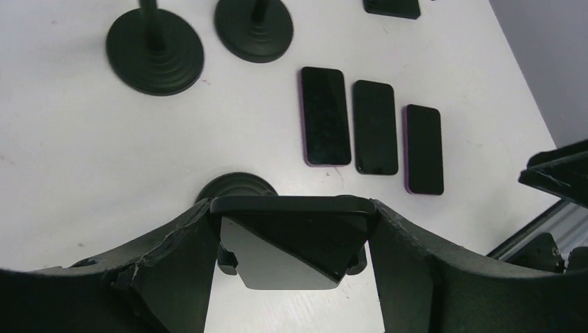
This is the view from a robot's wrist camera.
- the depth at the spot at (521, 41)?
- The spot at (521, 41) appears at a camera distance of 61.0 cm.
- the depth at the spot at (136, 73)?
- The spot at (136, 73) is at a depth of 35.6 cm.
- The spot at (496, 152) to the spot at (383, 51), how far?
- The actual distance between the spot at (496, 152) and the spot at (383, 51) is close to 27.9 cm.
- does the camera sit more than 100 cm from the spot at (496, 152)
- no
